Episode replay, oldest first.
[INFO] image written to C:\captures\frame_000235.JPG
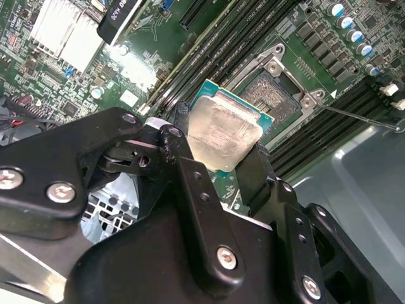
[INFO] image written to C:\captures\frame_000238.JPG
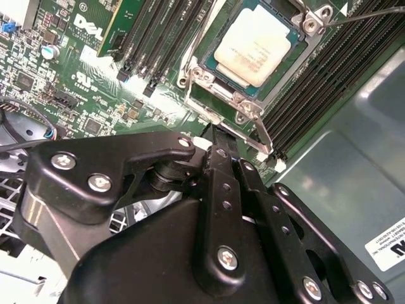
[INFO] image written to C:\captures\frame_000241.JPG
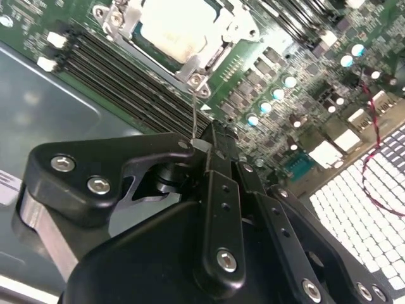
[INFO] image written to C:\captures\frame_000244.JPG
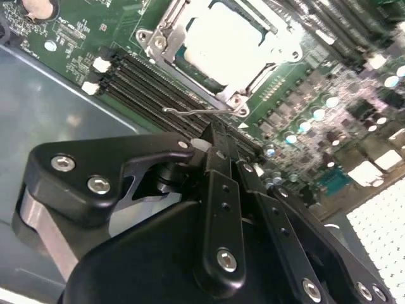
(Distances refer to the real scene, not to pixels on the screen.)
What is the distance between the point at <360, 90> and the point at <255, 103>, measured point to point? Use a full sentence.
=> A straight line from the point at <360, 90> to the point at <255, 103> would be 7.9 cm long.
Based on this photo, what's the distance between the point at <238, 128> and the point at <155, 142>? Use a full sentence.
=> The distance from the point at <238, 128> to the point at <155, 142> is 12.3 cm.
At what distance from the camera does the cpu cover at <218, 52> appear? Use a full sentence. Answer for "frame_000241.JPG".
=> The cpu cover at <218, 52> is at a depth of 18.2 cm.
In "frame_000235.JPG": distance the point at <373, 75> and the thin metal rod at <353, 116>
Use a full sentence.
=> The thin metal rod at <353, 116> lies at a distance from the point at <373, 75> of about 3.7 cm.
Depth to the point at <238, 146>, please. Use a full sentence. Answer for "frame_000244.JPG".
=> Judging by eye, the point at <238, 146> is 21.9 cm from the camera.
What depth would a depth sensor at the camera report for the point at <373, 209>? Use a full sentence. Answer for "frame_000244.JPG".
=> Judging by eye, the point at <373, 209> is 19.2 cm from the camera.
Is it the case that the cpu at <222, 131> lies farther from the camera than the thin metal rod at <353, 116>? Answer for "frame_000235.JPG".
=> no
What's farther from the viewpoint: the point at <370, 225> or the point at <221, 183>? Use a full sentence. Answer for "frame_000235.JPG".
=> Depth comparison of the point at <370, 225> and the point at <221, 183>: the farther is the point at <221, 183>.
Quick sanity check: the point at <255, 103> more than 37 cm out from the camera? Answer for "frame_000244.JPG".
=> no
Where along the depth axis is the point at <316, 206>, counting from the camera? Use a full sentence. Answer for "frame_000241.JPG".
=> Measured from the camera, the point at <316, 206> is 19.8 cm away.
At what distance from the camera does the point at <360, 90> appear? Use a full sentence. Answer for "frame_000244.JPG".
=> The camera sees the point at <360, 90> at a depth of 18.9 cm.
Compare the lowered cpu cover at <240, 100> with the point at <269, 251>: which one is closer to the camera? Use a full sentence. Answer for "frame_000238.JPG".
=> Between the lowered cpu cover at <240, 100> and the point at <269, 251>, the one closer to the camera is the point at <269, 251>.
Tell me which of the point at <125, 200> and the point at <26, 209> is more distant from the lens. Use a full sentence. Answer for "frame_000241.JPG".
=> Of the point at <125, 200> and the point at <26, 209>, the more remote from the camera is the point at <125, 200>.
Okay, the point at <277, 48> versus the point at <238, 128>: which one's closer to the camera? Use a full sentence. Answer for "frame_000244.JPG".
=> From the camera's viewpoint, the closer of the point at <277, 48> and the point at <238, 128> is the point at <277, 48>.
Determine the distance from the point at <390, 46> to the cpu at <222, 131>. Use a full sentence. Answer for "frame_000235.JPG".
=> In the real scene, the point at <390, 46> and the cpu at <222, 131> are separated by 16.3 cm, point to point.
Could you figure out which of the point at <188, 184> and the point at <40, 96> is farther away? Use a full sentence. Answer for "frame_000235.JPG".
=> Between the point at <188, 184> and the point at <40, 96>, the more distant from the lens is the point at <40, 96>.
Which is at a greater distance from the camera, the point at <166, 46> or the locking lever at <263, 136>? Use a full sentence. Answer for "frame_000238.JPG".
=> For the point at <166, 46> versus the locking lever at <263, 136>, the deeper object is the locking lever at <263, 136>.
